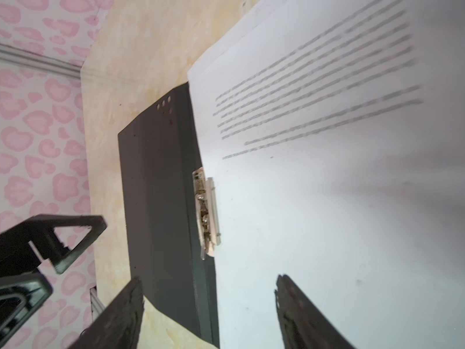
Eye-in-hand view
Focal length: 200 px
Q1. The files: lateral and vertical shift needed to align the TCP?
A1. 8.3 centimetres to the right, 0.3 centimetres up

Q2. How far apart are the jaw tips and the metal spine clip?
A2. 13.2 centimetres

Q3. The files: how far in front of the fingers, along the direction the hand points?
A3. 5.0 centimetres

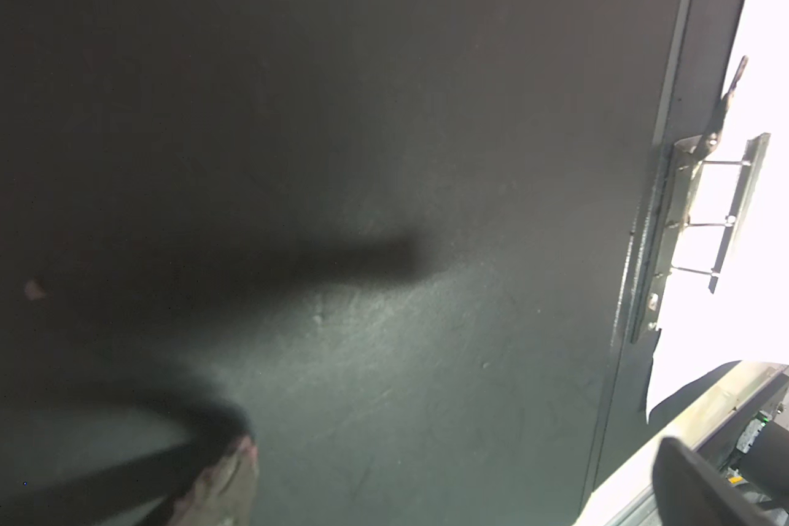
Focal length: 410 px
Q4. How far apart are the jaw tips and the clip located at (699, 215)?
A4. 17.5 centimetres

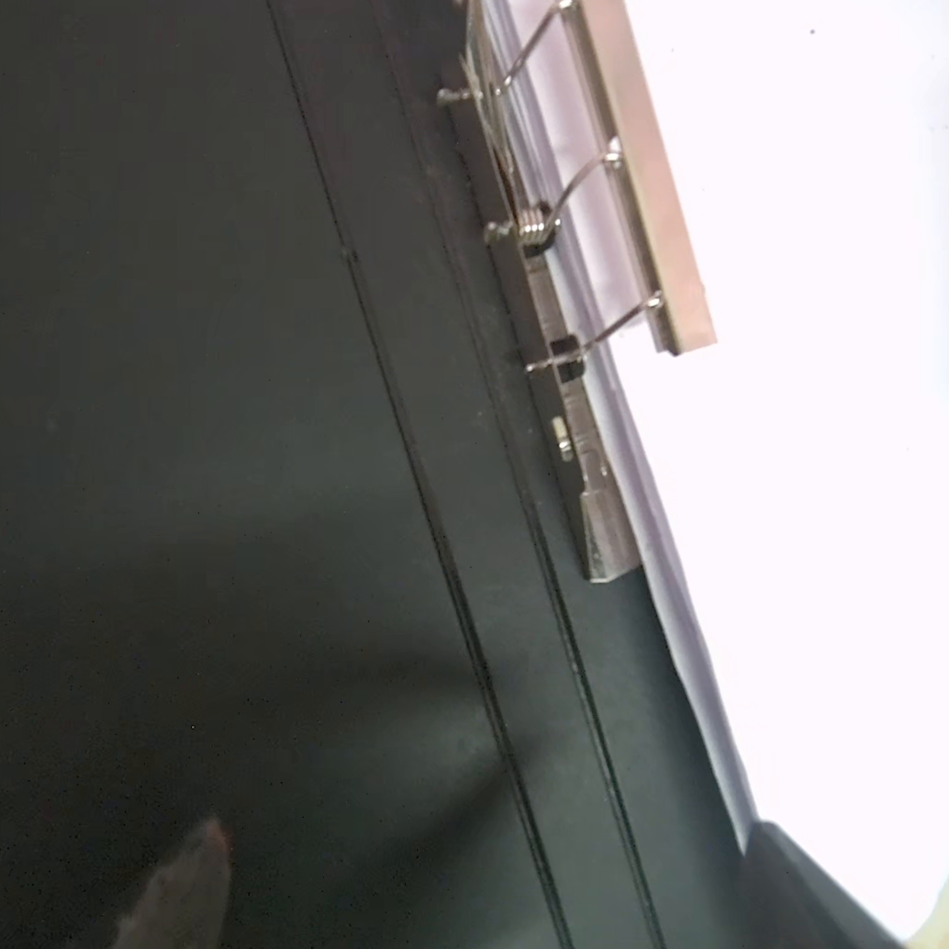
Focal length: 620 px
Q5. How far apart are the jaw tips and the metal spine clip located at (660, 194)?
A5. 10.6 centimetres

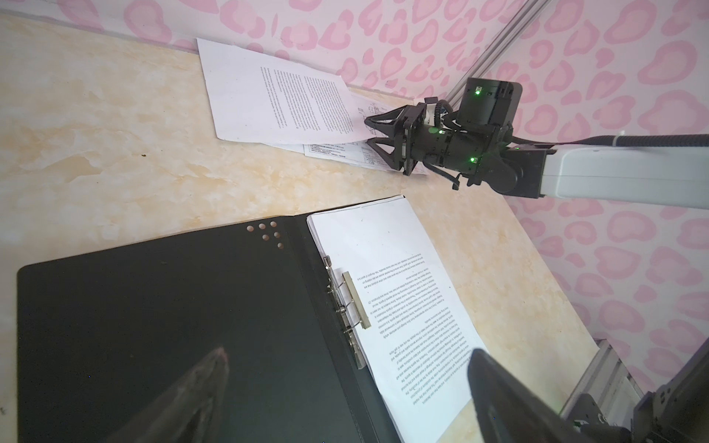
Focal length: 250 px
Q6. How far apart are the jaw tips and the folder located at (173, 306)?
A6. 22.4 centimetres

